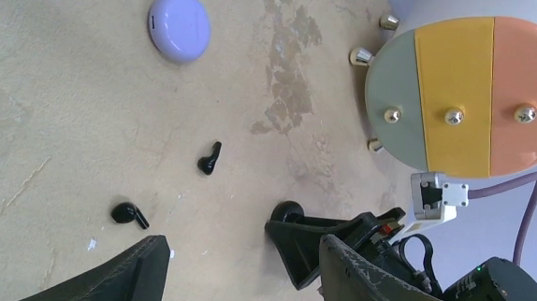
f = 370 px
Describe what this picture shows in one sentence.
Two black earbuds and a rounded lavender case lie on a stained beige surface, with dark gripper fingers at the bottom edge and a device with grey, yellow and orange panels on the right.
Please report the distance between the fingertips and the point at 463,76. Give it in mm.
396mm.
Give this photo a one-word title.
Earbuds
